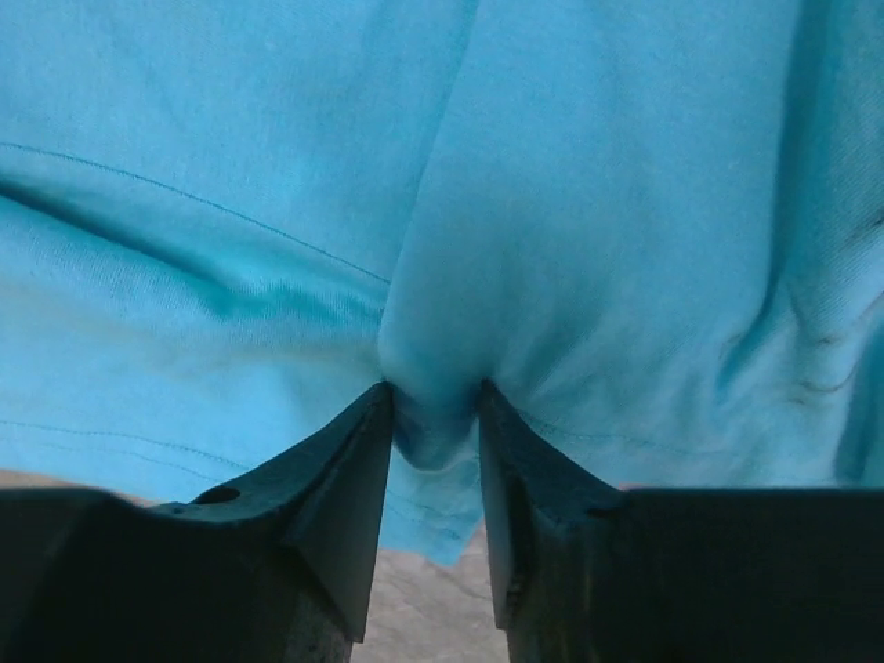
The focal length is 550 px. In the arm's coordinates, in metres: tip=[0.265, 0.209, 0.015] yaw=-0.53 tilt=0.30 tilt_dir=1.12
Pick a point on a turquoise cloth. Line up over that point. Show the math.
Turquoise cloth: pixel (434, 401)
Spot straight below the gripper: (433, 396)
Error right in the image ~ 0.000 m
Error up in the image ~ 0.001 m
Image right, in the arm's axes = (cos(yaw), sin(yaw)) = (cos(-0.53), sin(-0.53)) = (0.863, -0.506)
Image up, in the arm's axes = (-sin(yaw), cos(yaw)) = (0.506, 0.863)
Move = error right * image right + error up * image up = 0.000 * (0.863, -0.506) + 0.001 * (0.506, 0.863) = (0.001, 0.001) m
Target = tip + move = (0.265, 0.209) + (0.001, 0.001) = (0.266, 0.210) m
Length of the move = sqrt(0.001**2 + 0.001**2) = 0.001 m
Lined up before moving (within 0.02 m)? 0.001 < 0.02, so yes
